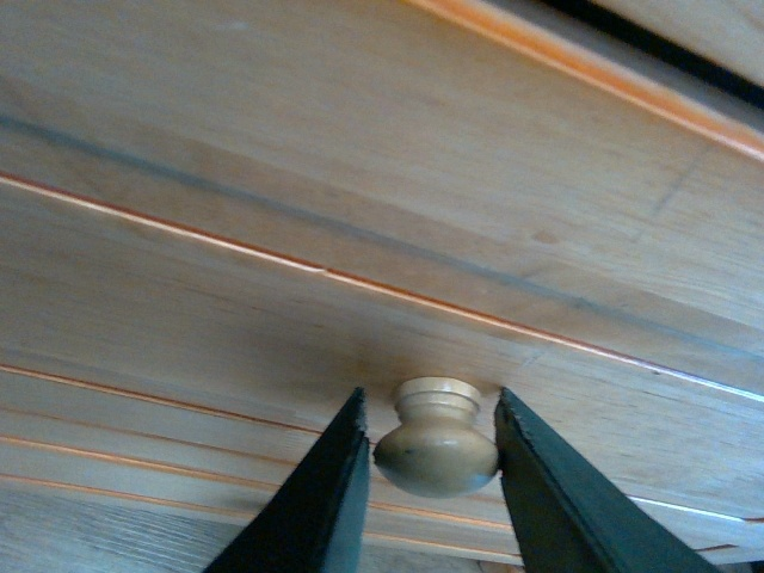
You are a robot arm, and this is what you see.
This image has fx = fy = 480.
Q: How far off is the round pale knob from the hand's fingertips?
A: 0.017 metres
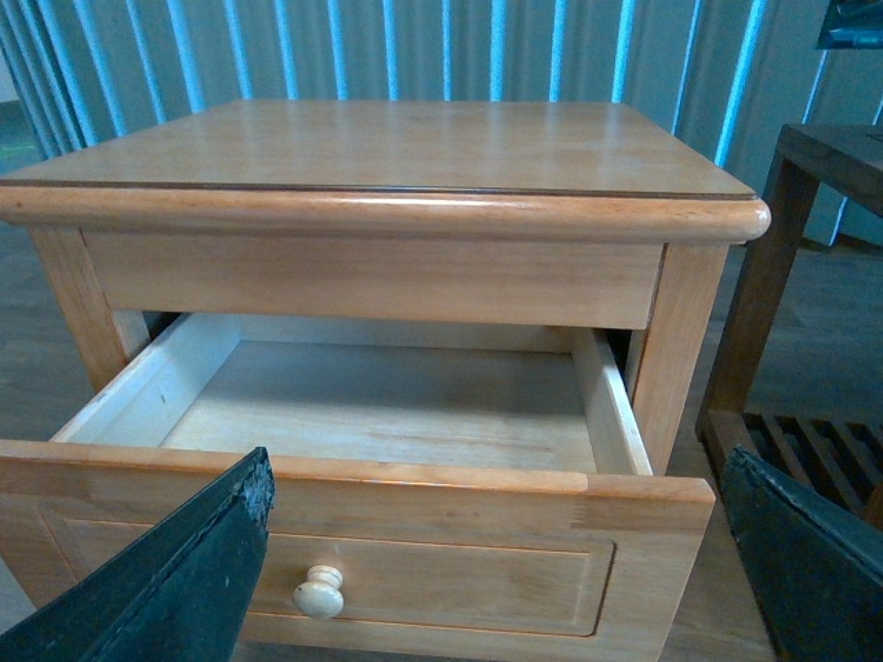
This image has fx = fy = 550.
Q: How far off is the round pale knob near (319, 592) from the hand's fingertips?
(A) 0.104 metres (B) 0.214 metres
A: B
